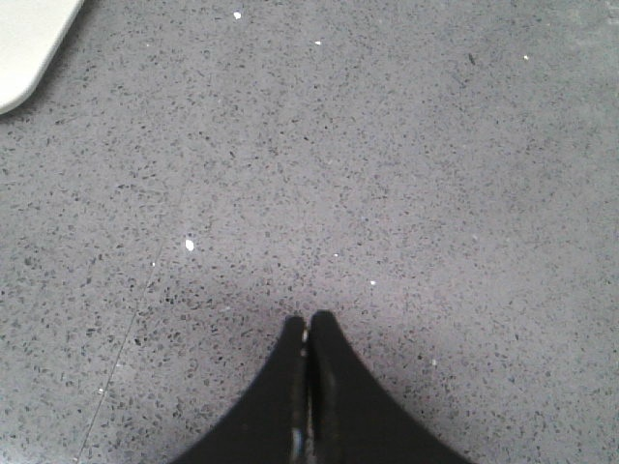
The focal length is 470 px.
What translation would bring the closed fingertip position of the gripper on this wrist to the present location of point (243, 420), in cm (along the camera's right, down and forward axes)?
(-1.1, -0.2, -4.5)

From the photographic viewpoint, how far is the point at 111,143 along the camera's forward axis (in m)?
0.268

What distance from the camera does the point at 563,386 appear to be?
0.918ft

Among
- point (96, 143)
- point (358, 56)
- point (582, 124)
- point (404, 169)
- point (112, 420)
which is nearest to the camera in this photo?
point (112, 420)

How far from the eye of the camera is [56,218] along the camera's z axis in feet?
0.803

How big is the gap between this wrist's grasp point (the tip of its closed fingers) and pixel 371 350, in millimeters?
151

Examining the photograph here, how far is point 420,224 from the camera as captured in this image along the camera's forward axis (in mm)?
298

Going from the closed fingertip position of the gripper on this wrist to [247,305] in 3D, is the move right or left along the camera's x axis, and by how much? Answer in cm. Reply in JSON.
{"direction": "left", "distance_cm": 3.6}

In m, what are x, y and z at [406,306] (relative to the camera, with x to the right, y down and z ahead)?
(0.054, 0.049, 0.274)

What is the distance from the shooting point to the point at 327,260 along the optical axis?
273 mm

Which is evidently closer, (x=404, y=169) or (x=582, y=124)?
(x=404, y=169)

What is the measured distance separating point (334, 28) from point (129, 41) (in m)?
0.141

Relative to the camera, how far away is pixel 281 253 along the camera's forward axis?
0.879ft

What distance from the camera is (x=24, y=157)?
25.3 cm

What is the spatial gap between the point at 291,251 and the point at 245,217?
0.033 meters

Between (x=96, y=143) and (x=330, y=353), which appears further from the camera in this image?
(x=96, y=143)

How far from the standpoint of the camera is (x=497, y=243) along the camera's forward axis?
0.307 metres

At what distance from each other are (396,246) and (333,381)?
0.211 metres

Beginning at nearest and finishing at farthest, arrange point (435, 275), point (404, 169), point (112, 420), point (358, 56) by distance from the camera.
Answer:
point (112, 420) → point (435, 275) → point (404, 169) → point (358, 56)

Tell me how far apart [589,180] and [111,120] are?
1.073ft

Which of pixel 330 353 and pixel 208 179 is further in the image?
pixel 208 179

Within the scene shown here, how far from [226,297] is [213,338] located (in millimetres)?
22

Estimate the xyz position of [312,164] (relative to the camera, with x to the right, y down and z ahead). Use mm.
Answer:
(0, -36, 296)

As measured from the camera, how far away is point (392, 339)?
26.5 cm

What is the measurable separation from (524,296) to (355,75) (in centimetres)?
18.4

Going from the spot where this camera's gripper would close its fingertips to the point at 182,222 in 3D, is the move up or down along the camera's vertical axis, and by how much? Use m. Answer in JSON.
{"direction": "up", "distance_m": 0.031}

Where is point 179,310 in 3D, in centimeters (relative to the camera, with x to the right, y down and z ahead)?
(-6.8, 4.5, 24.2)
